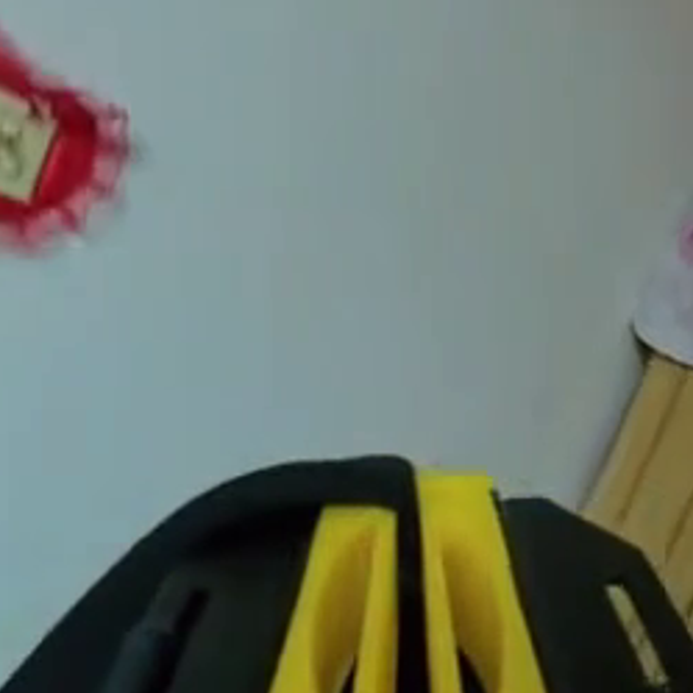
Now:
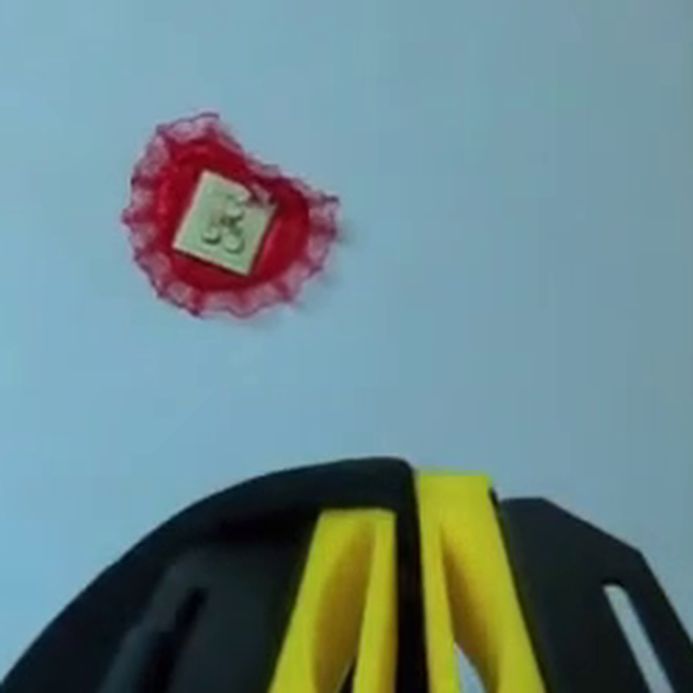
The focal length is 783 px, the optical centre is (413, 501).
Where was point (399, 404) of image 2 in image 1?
[204, 341]
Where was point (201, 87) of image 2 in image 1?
out of view
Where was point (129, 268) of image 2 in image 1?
out of view
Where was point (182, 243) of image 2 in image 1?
out of view
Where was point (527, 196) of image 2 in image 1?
[335, 109]
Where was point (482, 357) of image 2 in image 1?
[291, 285]
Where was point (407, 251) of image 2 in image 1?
[207, 170]
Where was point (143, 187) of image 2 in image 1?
out of view
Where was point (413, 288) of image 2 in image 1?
[214, 210]
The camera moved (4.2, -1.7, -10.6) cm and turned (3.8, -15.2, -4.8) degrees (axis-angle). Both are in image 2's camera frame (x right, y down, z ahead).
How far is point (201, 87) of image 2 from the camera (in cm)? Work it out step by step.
Match in image 1: out of view, so can't triangulate
Depth by eye ≈ 102.4 cm
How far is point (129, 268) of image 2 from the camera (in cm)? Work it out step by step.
Match in image 1: out of view, so can't triangulate
Depth by eye ≈ 108.6 cm
